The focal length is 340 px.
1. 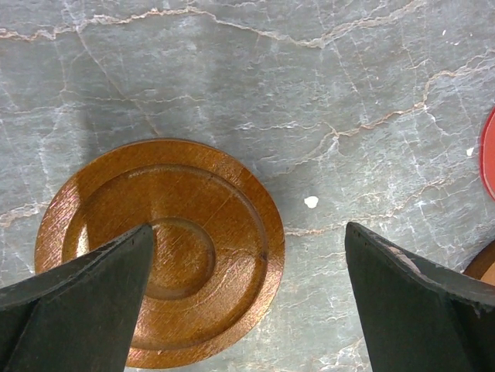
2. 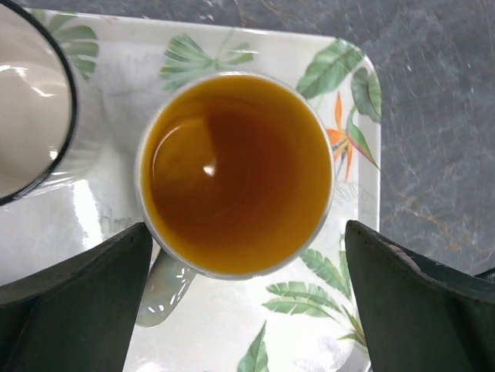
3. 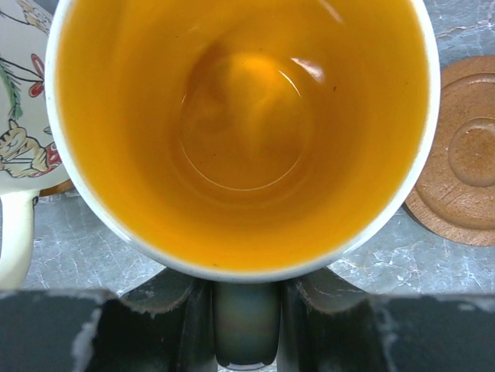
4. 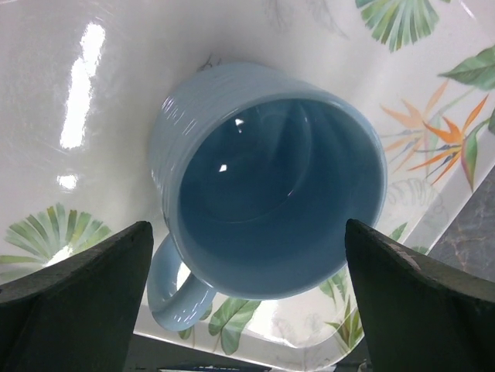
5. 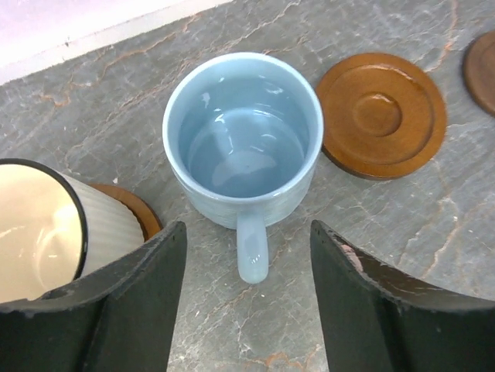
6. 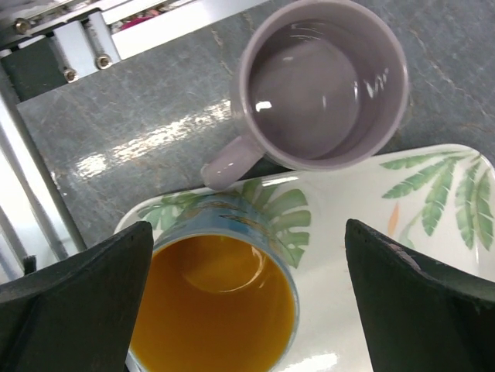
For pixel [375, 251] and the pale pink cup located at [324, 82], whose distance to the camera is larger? pale pink cup located at [324, 82]
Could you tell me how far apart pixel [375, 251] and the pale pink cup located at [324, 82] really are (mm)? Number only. 172
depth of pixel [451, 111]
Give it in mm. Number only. 264
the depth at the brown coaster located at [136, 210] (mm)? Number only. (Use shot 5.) 255
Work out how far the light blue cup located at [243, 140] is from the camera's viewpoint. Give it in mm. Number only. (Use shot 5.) 260
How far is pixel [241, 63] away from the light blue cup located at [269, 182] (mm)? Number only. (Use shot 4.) 72
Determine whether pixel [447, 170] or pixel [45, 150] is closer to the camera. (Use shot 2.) pixel [45, 150]
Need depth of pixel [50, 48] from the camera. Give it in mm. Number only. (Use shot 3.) 80
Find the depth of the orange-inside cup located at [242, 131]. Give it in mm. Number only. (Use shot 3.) 155
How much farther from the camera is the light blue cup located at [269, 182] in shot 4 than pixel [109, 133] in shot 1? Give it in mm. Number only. 64
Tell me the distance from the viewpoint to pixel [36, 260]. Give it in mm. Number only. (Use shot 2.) 227
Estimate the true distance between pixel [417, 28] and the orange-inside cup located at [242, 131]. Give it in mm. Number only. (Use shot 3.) 87
